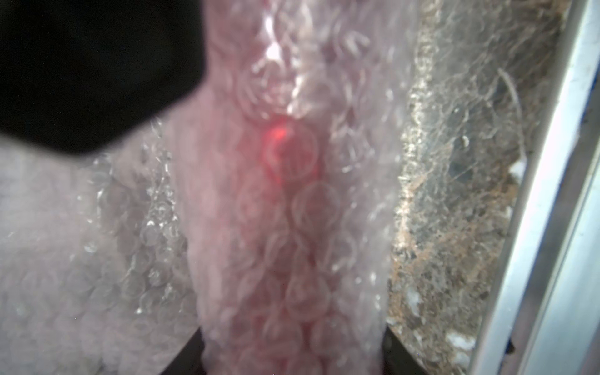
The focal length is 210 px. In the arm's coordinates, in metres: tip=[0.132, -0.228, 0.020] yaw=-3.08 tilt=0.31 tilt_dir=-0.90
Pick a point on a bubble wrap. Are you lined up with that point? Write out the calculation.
Bubble wrap: pixel (98, 297)
Going straight down, the gripper lands at: (298, 284)
Offset right in the image ~ -0.131 m
Offset up in the image ~ -0.024 m
Image right, in the arm's axes = (cos(yaw), sin(yaw)) = (cos(-3.08), sin(-3.08)) = (-0.998, -0.062)
Image up, in the arm's axes = (-sin(yaw), cos(yaw)) = (0.062, -0.998)
Move = offset right * image right + offset up * image up = -0.131 * (-0.998, -0.062) + (-0.024) * (0.062, -0.998) = (0.129, 0.032) m
Target = tip + move = (0.132, -0.228) + (0.129, 0.032) = (0.261, -0.196) m
Length of the move = sqrt(0.129**2 + 0.032**2) = 0.133 m
Lined up (within 0.02 m)? 0.133 >= 0.02, so no
